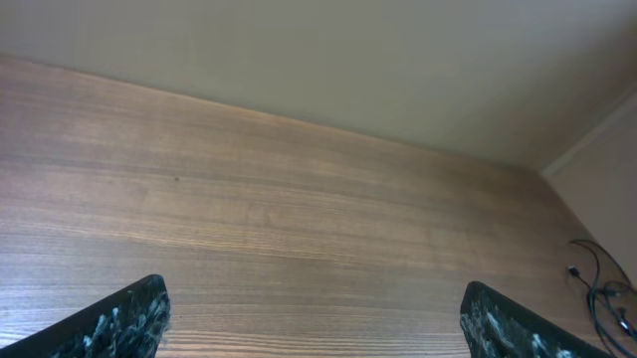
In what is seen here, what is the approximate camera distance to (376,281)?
0.547 meters

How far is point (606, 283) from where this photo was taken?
2.518ft

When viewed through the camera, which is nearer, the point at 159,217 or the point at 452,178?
the point at 159,217

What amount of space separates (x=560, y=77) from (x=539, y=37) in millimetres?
154

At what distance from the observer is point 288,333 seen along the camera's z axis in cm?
44.0

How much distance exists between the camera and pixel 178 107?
675 mm

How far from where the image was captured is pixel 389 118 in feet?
2.757

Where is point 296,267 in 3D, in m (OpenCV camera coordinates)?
(-0.037, 0.138, 0.514)

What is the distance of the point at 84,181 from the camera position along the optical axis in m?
0.489

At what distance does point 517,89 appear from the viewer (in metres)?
0.818

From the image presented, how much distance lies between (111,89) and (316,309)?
581 mm

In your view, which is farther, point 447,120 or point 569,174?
point 569,174

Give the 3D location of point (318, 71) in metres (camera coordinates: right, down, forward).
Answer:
(-0.003, -0.244, 0.721)

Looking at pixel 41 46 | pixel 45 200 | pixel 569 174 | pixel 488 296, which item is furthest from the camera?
pixel 569 174

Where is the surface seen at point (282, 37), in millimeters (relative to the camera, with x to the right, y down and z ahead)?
(-75, -292, 657)

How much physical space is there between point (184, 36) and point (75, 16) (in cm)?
18.8

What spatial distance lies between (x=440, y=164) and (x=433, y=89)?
20.6 centimetres

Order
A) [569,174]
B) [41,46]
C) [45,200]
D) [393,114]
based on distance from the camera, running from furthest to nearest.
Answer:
1. [569,174]
2. [393,114]
3. [41,46]
4. [45,200]

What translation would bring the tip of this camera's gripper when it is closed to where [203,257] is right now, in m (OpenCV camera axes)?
(-0.169, 0.079, 0.378)

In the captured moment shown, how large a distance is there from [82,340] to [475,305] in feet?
0.304

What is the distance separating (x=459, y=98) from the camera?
820 millimetres

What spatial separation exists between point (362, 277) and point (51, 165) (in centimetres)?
52.0

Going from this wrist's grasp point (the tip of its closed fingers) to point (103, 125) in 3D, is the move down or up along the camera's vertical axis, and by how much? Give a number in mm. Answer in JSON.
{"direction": "up", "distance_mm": 131}

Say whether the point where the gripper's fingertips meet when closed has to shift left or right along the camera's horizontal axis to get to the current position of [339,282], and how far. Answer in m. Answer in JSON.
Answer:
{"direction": "right", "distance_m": 0.034}

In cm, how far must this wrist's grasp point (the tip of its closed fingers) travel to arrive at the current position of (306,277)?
42.9

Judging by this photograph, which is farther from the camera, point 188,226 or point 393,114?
point 393,114

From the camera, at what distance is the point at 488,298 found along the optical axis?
0.083 metres
